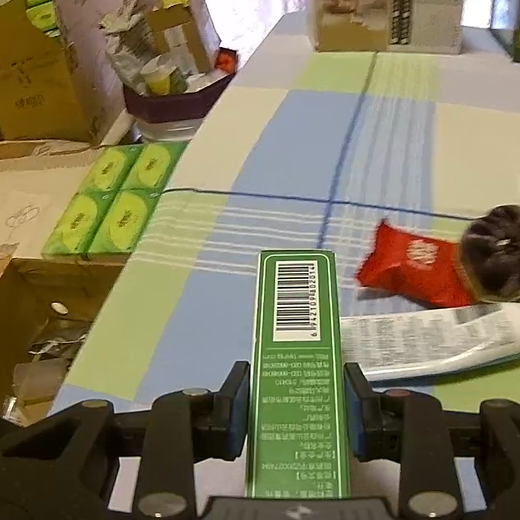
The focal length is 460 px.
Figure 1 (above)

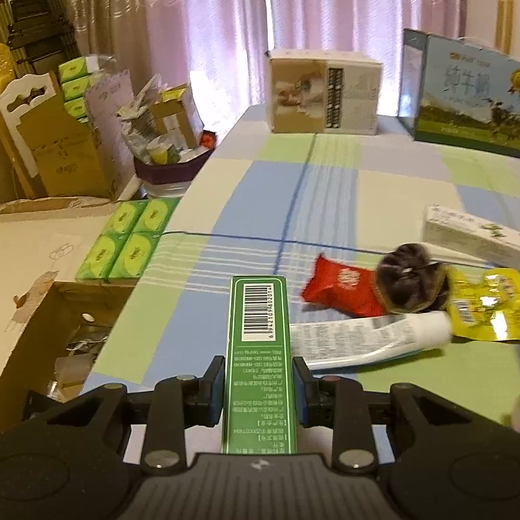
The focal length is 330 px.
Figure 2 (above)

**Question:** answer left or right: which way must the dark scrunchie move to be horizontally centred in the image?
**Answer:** Left.

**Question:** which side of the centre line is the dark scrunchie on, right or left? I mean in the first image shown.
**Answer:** Right.

